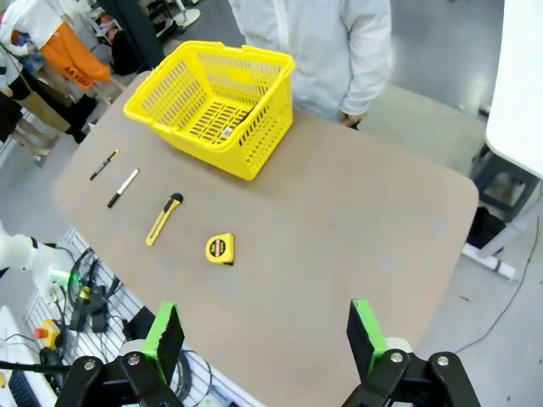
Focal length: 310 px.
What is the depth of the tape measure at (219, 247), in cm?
65.3
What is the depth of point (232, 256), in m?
0.62
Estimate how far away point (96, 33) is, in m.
2.81
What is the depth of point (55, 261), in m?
0.86
